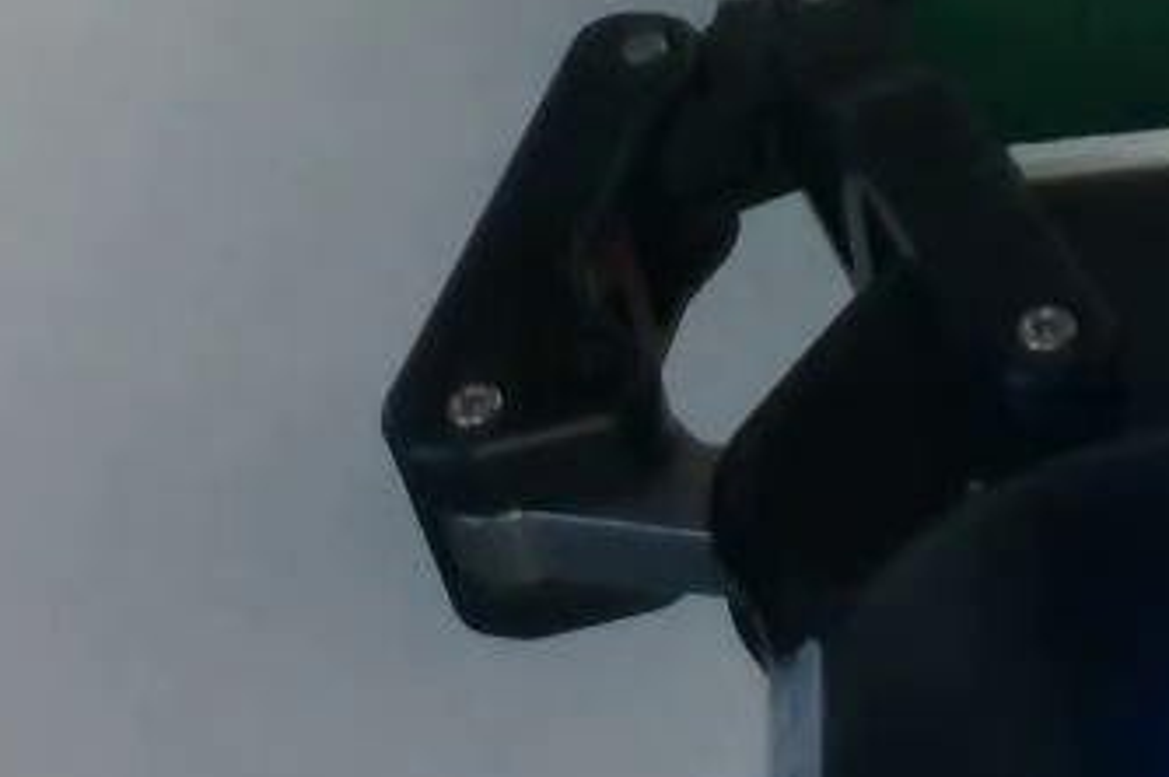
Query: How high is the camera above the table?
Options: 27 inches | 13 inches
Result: 13 inches
